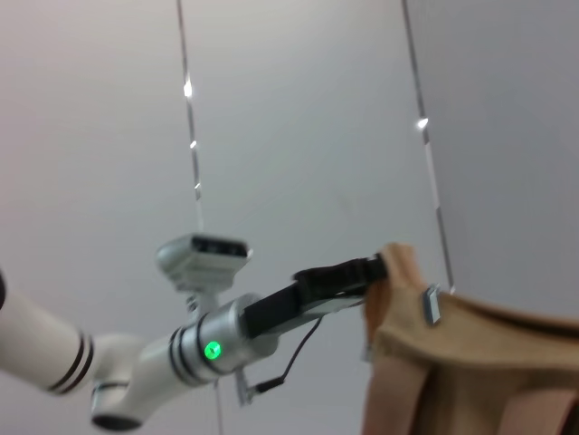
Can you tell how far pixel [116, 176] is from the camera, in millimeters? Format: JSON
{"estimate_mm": 836}
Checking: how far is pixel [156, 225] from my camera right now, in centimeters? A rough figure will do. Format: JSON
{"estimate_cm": 84}
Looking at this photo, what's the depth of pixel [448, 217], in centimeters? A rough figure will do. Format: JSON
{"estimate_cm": 96}
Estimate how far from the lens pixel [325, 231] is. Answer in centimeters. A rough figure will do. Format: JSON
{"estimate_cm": 91}
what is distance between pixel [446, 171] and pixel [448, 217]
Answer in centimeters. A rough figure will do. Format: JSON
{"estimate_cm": 8}
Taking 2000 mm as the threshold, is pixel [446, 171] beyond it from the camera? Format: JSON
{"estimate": false}
